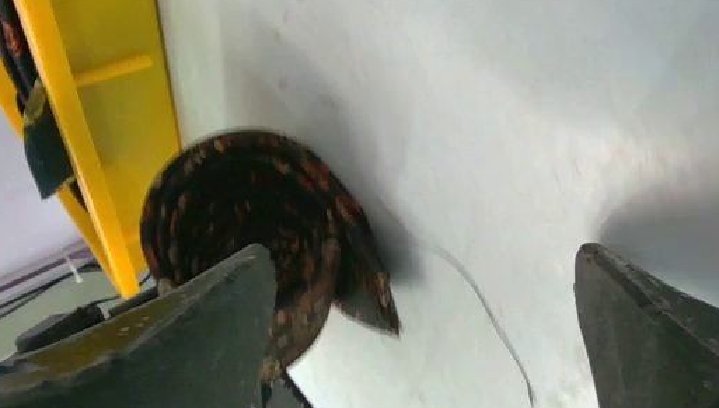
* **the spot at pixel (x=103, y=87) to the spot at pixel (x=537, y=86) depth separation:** 18.1 cm
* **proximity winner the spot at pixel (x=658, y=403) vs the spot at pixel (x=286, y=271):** the spot at pixel (x=658, y=403)
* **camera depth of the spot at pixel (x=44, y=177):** 33.1 cm
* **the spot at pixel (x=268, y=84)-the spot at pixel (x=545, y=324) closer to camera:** the spot at pixel (x=545, y=324)
